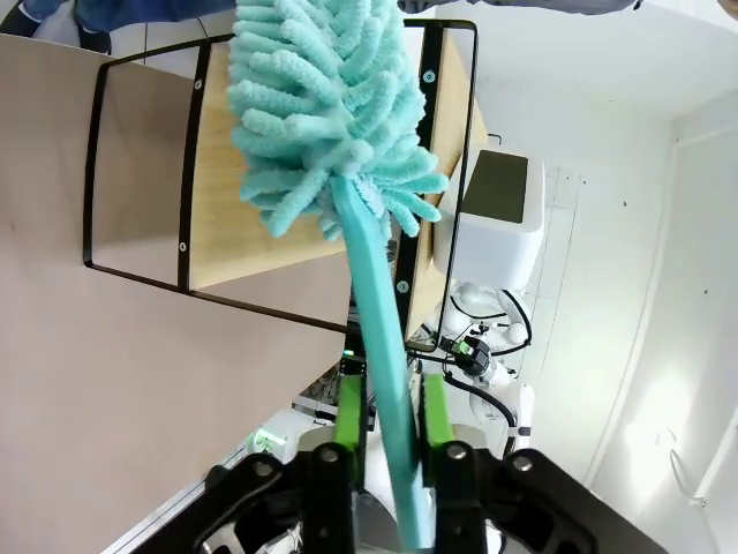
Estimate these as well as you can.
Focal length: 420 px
From where the picture was taken, the shelf at 220,196 is about 33 centimeters away.
In camera coordinates, pixel 589,344 has a depth of 347 centimeters.
Between pixel 695,386 and pixel 481,486, the greater distance from the camera belongs to pixel 695,386.
